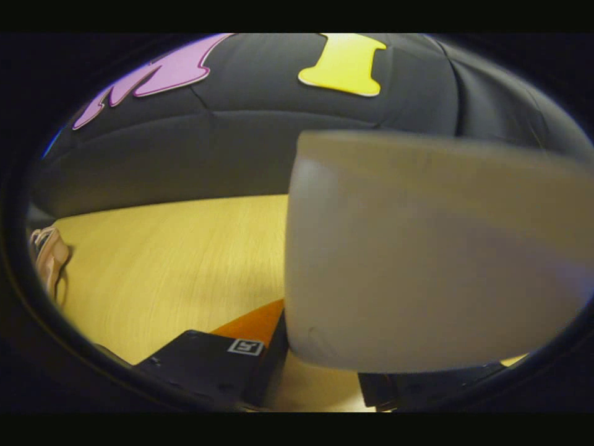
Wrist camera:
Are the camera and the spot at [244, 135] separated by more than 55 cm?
no
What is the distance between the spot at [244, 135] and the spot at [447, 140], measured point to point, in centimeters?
Straight-line distance, the spot at [244, 135] to the spot at [447, 140]: 51.0 cm.
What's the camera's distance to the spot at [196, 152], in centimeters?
The scene depth at the spot at [196, 152] is 31.3 cm.
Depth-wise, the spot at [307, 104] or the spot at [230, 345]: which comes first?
Between the spot at [307, 104] and the spot at [230, 345], the one closer to the camera is the spot at [230, 345].
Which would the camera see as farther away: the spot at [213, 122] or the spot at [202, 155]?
Looking at the spot at [213, 122] and the spot at [202, 155], the one further back is the spot at [202, 155].
